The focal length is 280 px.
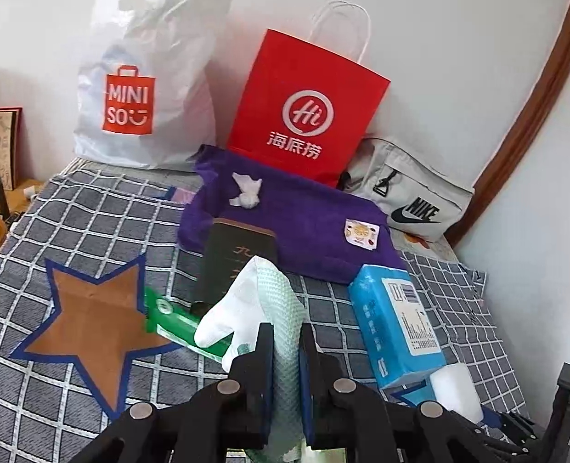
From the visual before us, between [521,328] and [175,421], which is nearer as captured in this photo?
[175,421]

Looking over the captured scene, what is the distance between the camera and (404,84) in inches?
20.96

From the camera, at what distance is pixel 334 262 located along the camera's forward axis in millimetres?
375

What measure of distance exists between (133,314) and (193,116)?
28.7 centimetres

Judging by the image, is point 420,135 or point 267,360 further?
point 420,135

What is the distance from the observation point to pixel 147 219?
0.348 m

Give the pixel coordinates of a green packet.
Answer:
(178, 324)

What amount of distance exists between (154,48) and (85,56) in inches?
5.49

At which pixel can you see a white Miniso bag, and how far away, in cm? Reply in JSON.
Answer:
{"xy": [141, 74], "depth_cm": 29.5}

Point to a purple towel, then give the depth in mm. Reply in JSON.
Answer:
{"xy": [302, 221], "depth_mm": 474}

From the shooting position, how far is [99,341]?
210 mm

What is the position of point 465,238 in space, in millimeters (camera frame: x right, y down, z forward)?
(576, 9, 769)

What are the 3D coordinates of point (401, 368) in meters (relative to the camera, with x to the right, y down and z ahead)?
(0.127, 0.145, 0.262)

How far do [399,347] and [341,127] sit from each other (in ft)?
1.213

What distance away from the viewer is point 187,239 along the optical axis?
33.0 centimetres

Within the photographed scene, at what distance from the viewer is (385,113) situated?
0.580 metres

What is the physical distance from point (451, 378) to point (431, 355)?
0.149 feet

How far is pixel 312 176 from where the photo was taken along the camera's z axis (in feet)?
1.747

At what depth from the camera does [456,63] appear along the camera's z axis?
0.492 metres

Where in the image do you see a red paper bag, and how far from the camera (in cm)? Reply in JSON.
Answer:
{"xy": [307, 111], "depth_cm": 44.7}
